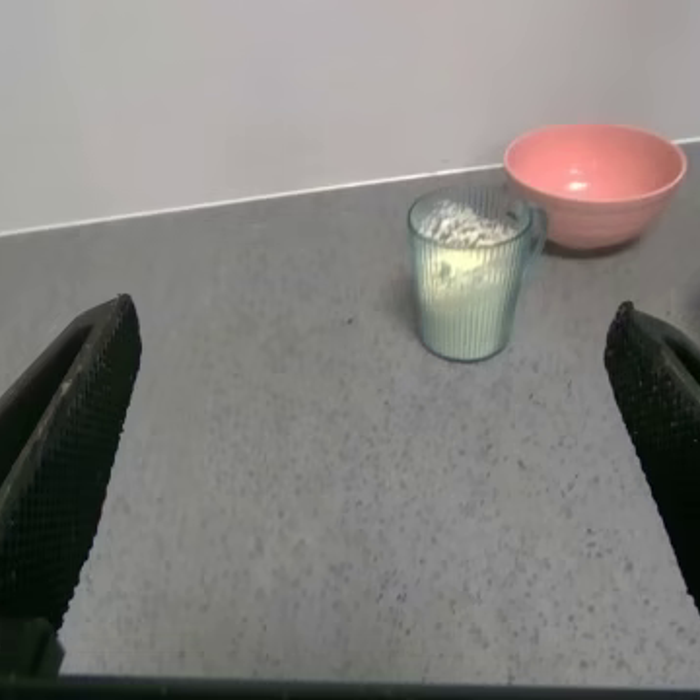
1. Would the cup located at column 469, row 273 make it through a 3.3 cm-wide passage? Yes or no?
no
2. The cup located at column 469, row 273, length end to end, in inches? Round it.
5 in
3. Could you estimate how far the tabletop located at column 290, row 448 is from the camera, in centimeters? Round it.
44 cm
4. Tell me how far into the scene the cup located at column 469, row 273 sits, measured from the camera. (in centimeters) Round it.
41 cm
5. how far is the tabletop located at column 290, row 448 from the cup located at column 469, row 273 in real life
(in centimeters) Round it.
17 cm
